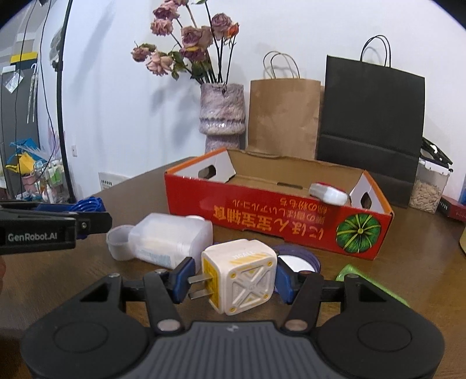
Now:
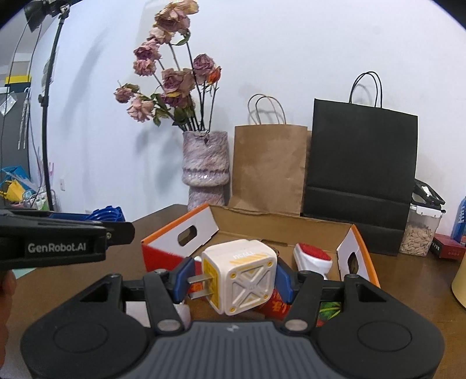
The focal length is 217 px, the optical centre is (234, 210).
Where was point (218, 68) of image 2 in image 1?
[236, 24]
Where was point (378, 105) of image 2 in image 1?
[387, 65]
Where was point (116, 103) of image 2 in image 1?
[133, 63]
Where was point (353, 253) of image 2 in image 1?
[366, 193]
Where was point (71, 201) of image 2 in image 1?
[84, 165]
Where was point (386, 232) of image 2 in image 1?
[395, 183]
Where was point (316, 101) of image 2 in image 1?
[328, 57]
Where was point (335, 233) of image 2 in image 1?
[347, 178]
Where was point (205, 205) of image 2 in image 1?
[223, 149]
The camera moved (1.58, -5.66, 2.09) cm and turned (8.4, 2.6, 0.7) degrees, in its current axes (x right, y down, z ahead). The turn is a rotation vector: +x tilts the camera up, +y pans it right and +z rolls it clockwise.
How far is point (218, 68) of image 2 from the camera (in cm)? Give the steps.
Same point in image 1: (236, 24)
Lens distortion: too large to triangulate
Estimated depth ≈ 36.2 cm
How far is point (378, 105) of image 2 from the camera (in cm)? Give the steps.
Same point in image 1: (387, 65)
Lens distortion: too large to triangulate
Estimated depth ≈ 42.0 cm
